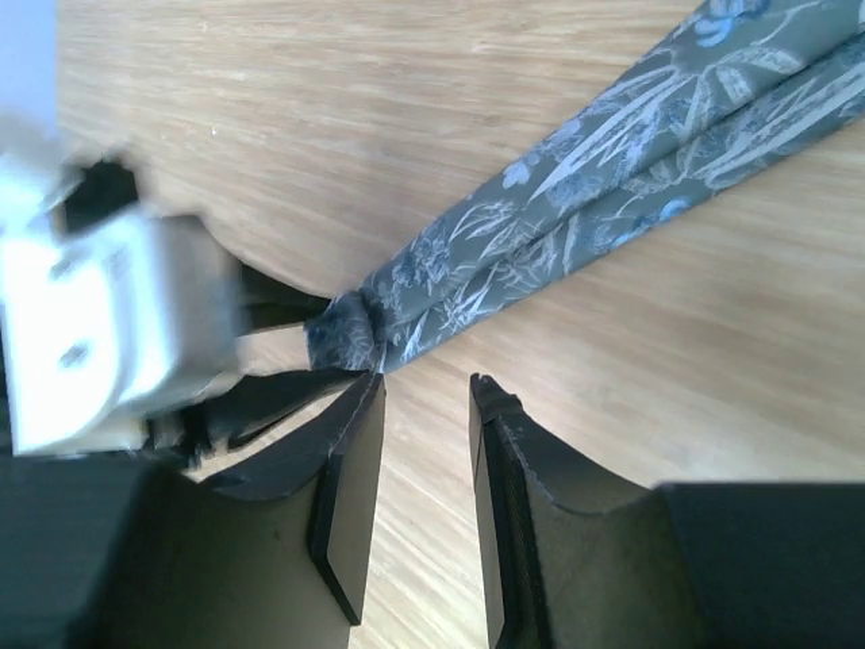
Q1. Give the distance from the end effector fingertips to the fabric at [752, 80].
A1. 129mm

